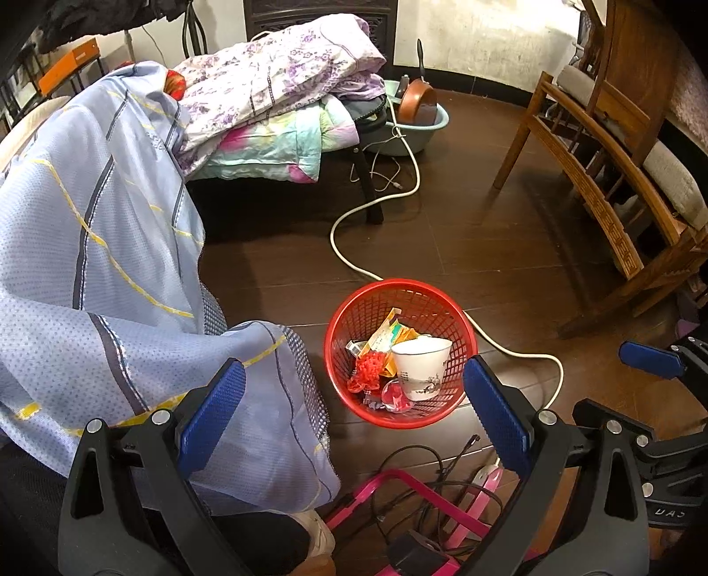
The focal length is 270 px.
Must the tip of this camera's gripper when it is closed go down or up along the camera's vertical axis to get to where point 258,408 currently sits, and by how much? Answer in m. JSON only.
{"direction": "down", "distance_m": 0.053}

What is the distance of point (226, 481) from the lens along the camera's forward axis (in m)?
0.101

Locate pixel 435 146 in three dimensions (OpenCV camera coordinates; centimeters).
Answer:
(28.6, -48.5, 85.7)

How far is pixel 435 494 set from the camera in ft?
0.889

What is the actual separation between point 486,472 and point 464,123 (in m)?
1.235

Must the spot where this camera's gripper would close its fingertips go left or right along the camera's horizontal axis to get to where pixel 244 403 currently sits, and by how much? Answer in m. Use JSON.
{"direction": "left", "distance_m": 0.072}

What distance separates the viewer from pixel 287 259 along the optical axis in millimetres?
607

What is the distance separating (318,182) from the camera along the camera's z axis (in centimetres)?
73.0

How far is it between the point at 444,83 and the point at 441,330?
1.429 meters

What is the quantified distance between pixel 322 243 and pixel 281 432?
49.2cm

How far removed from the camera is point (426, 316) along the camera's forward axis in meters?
0.424

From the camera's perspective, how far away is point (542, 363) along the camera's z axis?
49.8 cm

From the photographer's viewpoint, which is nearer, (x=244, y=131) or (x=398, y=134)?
(x=244, y=131)

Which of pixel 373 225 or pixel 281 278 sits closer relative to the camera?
pixel 281 278

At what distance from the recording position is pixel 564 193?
80.4 centimetres

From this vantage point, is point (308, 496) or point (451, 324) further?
point (451, 324)

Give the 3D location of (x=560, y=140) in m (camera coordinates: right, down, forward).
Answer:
(0.497, -0.345, 0.453)

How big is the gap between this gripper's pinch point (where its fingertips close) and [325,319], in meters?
0.419

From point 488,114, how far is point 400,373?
1355 mm

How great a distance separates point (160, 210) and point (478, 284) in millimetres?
626

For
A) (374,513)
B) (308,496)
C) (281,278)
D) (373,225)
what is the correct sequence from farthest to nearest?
(373,225)
(281,278)
(374,513)
(308,496)

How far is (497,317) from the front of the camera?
55.2 centimetres

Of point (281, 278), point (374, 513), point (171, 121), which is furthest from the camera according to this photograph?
point (281, 278)

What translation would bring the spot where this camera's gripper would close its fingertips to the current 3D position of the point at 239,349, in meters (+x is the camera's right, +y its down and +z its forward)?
(-0.076, 0.009, 0.034)

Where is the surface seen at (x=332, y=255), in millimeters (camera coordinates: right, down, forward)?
(-53, -63, 616)

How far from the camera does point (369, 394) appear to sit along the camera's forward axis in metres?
0.399

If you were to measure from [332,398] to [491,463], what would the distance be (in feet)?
1.131
